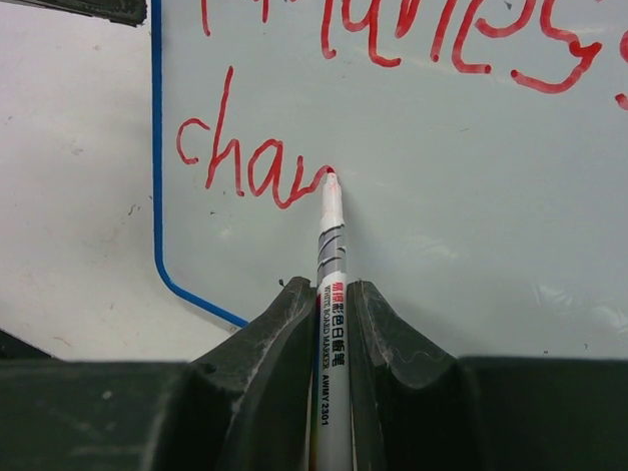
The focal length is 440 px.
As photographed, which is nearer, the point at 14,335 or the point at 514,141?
the point at 514,141

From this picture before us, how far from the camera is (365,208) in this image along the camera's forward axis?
18.8 centimetres

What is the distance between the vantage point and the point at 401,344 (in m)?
0.086

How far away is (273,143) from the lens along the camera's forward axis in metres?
0.199

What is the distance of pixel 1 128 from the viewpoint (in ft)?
1.290

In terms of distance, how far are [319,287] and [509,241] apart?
0.255ft

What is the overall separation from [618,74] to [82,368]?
0.522 feet

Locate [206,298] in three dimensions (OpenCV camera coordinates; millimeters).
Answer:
(-61, 36, 256)

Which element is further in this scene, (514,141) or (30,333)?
(30,333)

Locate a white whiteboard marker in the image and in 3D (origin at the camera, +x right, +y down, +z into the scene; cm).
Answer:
(330,258), at (0.6, 0.8, 14.8)

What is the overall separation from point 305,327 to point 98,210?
284mm

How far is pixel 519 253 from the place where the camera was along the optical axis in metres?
0.162

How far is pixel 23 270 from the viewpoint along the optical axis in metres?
0.322

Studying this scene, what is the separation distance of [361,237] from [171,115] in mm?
114

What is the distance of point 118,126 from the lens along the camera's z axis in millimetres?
371

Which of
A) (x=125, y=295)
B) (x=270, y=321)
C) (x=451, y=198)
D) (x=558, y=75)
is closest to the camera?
(x=270, y=321)

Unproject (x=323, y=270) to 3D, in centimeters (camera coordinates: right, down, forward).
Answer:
(0.3, 1.2, 14.6)

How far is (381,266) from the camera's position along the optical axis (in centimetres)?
19.4
